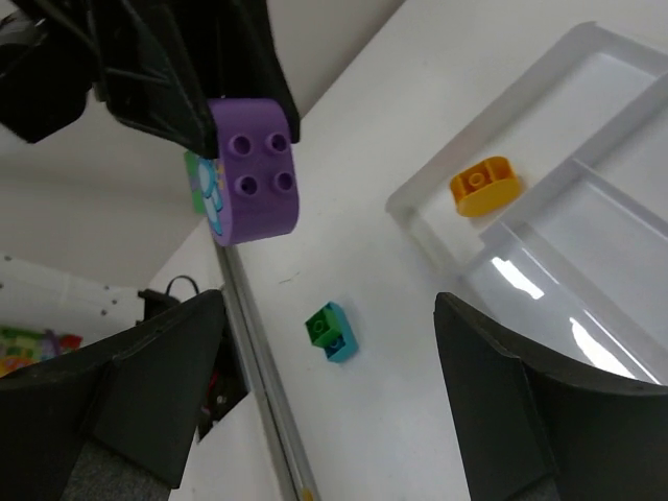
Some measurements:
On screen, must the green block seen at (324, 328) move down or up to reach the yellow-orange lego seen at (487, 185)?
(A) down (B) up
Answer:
(B)
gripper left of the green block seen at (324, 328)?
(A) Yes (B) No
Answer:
(B)
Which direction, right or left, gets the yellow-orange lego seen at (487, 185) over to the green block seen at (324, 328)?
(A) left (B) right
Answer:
(A)
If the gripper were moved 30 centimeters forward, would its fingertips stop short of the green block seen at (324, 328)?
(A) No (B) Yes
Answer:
(A)
